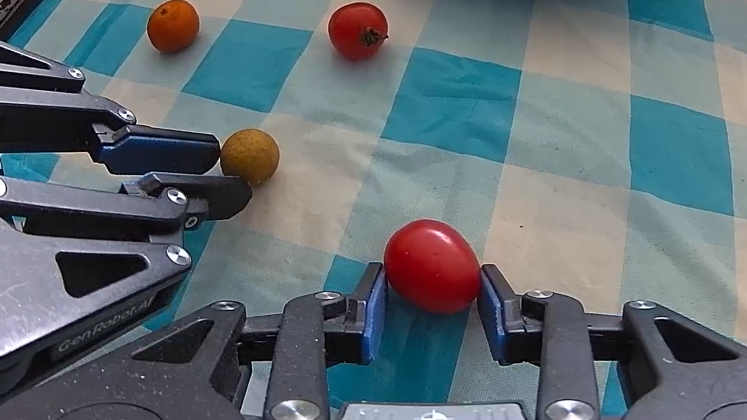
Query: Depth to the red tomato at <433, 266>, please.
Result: Its depth is about 5 inches.
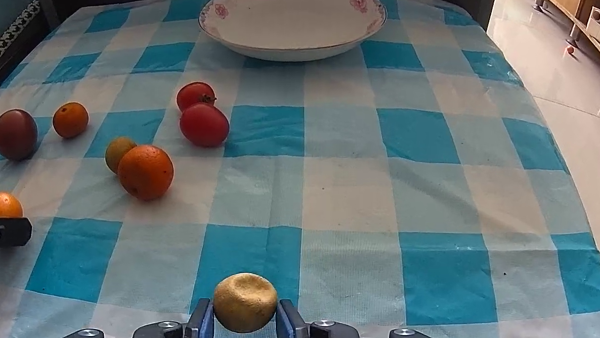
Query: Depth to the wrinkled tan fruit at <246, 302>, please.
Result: Its depth is about 5 inches.
